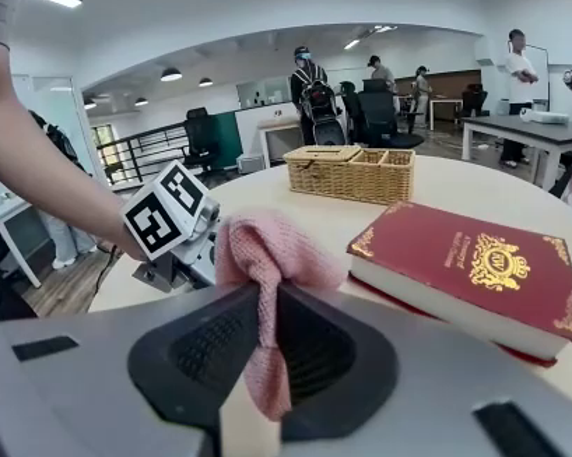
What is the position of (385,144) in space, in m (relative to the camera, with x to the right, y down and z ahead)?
(1.158, -0.917, 2.178)

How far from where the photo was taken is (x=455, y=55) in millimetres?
3088

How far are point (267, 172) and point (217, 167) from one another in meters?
2.87

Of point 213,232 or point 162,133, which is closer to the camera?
point 213,232

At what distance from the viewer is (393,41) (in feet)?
12.22

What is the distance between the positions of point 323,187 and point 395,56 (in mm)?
6085

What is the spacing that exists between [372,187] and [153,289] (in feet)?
1.55

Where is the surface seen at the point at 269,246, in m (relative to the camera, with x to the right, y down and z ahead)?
(-0.009, 0.010, 0.113)

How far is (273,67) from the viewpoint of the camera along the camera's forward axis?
375.1cm

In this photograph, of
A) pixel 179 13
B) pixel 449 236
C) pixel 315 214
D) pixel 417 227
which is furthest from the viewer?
pixel 179 13

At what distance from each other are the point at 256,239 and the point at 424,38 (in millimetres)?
6705

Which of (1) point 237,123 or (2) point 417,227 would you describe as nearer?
(2) point 417,227

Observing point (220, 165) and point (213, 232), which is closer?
point (213, 232)

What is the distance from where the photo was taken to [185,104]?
3921 mm

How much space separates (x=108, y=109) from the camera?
11.842ft

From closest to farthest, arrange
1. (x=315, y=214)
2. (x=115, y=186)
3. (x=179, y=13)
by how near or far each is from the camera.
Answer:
(x=315, y=214)
(x=179, y=13)
(x=115, y=186)

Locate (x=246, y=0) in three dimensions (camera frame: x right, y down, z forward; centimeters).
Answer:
(-53.9, -324.6, 191.5)

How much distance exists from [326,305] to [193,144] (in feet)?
11.16

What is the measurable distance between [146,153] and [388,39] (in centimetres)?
641.9

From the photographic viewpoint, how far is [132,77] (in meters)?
3.16

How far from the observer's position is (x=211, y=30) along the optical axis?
2.11 m

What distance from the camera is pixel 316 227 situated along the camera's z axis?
424mm

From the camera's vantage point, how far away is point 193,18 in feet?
6.44
